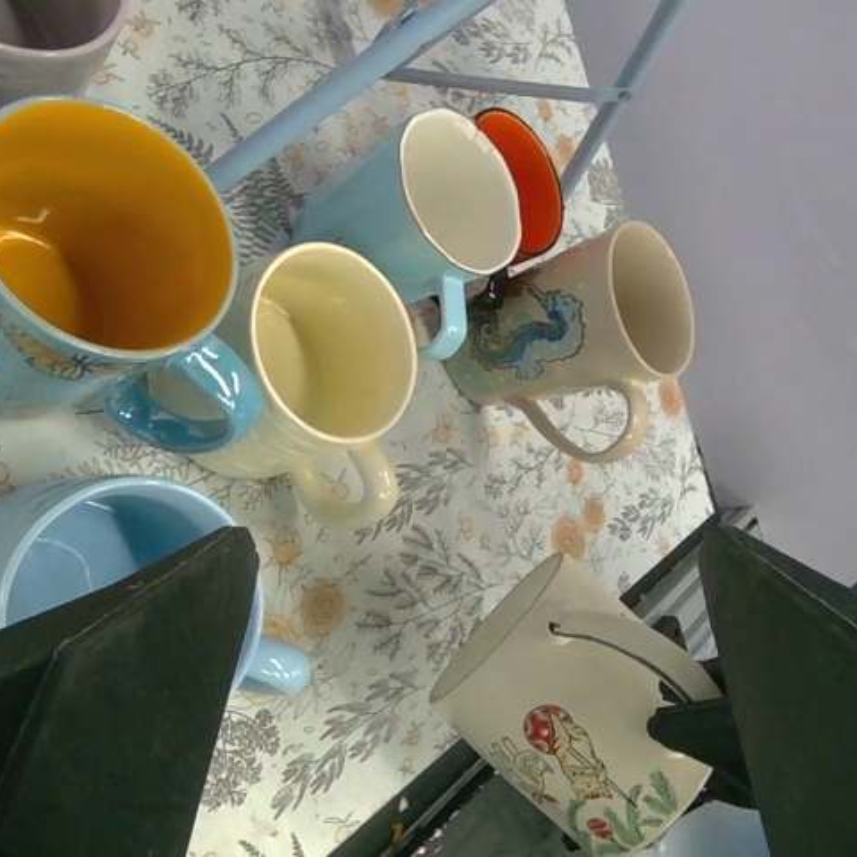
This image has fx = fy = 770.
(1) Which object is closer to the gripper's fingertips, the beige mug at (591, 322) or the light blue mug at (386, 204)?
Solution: The light blue mug.
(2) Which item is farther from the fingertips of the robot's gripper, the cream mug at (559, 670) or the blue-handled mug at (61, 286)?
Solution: The blue-handled mug.
